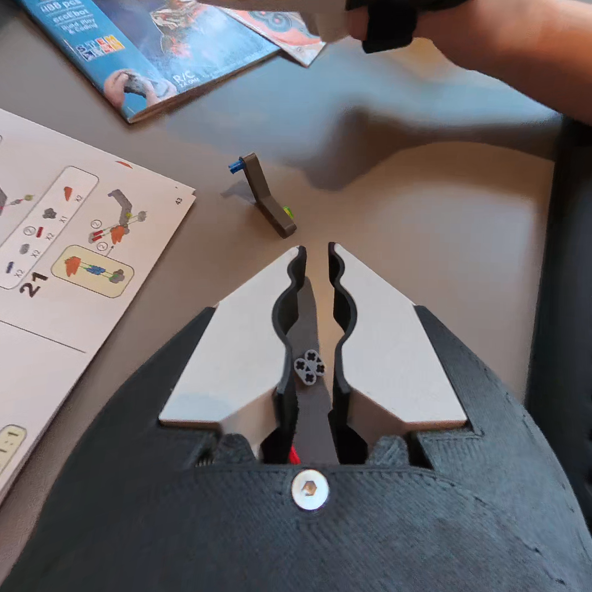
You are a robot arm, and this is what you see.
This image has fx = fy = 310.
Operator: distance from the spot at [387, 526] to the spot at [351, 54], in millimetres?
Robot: 295 millimeters.
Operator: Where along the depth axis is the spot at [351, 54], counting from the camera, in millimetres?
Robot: 231 millimeters.
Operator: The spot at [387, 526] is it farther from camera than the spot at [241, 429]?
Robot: No.
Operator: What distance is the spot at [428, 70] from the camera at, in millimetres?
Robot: 239 millimeters.
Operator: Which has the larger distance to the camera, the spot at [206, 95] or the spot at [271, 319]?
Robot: The spot at [206, 95].
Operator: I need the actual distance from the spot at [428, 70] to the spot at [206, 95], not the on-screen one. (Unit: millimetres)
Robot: 185 millimeters.
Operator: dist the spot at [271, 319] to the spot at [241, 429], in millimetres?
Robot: 32 millimeters.
